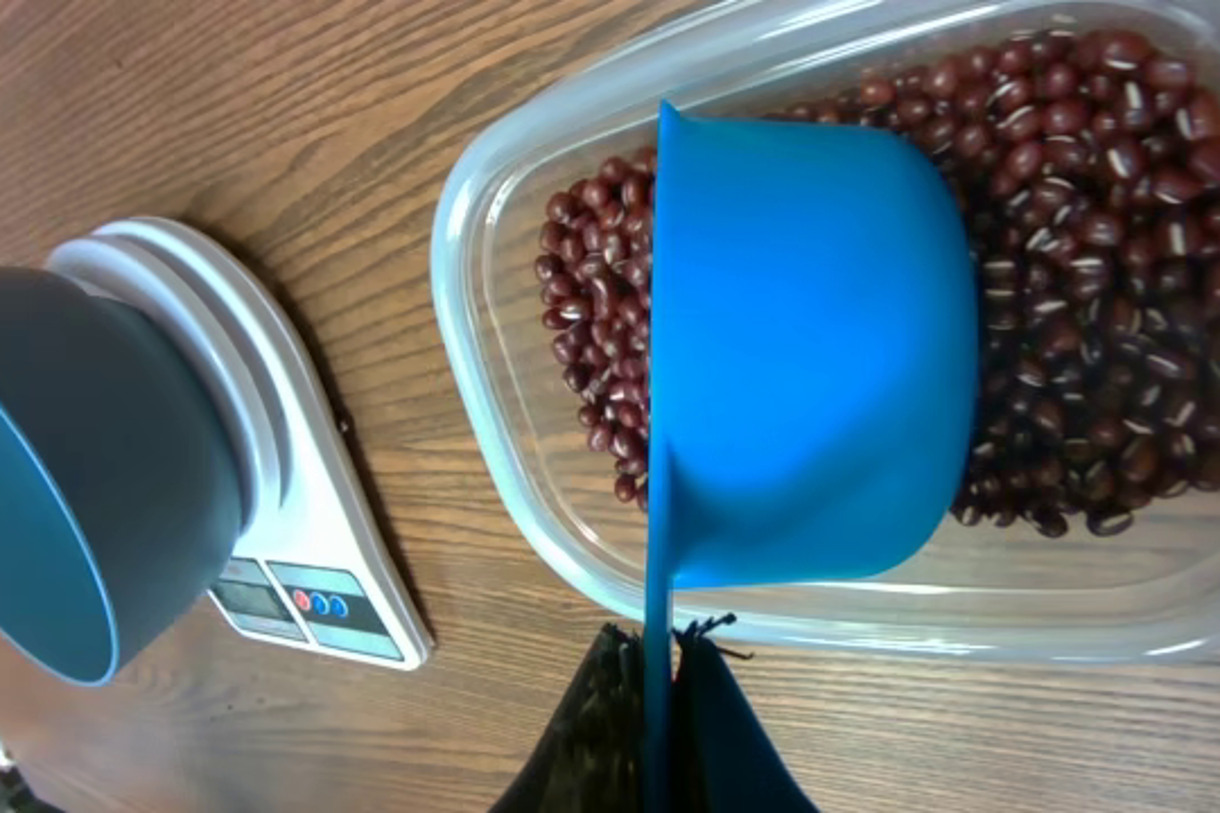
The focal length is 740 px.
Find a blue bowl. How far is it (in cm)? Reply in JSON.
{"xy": [100, 497], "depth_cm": 22.8}
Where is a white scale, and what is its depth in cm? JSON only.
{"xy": [310, 595], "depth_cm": 34.5}
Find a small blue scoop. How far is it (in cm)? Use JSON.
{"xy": [812, 290], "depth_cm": 10.0}
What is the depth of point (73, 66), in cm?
30.8
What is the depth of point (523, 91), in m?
0.21
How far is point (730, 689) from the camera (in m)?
0.07
